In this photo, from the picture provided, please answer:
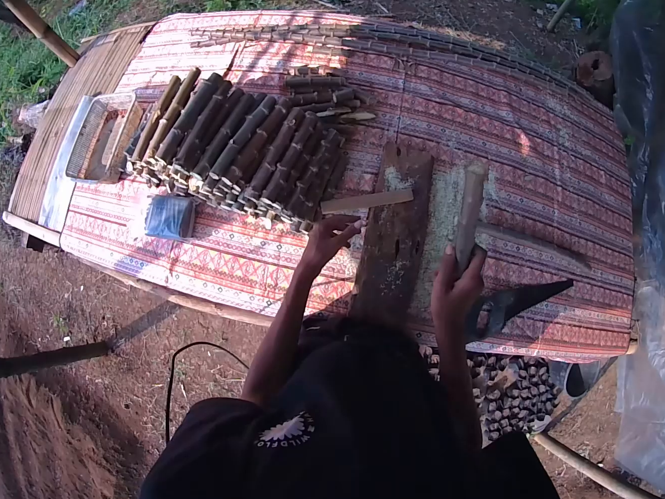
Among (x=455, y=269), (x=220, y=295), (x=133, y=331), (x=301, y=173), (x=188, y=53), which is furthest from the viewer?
(x=133, y=331)

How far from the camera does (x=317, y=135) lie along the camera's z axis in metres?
0.619

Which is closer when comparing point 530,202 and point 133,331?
point 530,202

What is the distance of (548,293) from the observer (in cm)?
66.9

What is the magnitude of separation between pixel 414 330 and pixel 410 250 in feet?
0.597

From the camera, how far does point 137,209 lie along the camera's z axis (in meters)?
0.704

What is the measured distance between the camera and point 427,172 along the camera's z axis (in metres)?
0.684

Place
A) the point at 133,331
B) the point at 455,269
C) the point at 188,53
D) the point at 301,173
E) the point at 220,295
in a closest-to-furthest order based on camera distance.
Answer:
the point at 455,269 → the point at 301,173 → the point at 220,295 → the point at 188,53 → the point at 133,331

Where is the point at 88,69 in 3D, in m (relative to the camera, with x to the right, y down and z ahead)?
(-1.038, -0.751, 0.821)

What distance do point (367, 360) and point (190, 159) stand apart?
457 mm

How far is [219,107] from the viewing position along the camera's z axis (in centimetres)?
53.1

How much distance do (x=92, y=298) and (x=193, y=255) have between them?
1471 mm

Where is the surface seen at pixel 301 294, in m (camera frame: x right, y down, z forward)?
(-0.053, 0.077, 0.521)

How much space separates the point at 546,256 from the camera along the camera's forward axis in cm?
67.5

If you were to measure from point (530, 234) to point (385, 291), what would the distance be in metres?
0.418

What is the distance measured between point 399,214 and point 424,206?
6.4 centimetres

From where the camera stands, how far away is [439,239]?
68.1 centimetres

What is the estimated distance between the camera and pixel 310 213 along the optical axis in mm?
659

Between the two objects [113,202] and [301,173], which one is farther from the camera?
[113,202]

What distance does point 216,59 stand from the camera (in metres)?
0.776

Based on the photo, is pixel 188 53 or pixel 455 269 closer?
pixel 455 269

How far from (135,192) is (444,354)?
83.8 cm

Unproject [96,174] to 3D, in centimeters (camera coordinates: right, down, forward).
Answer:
(-74.4, -22.7, 74.2)
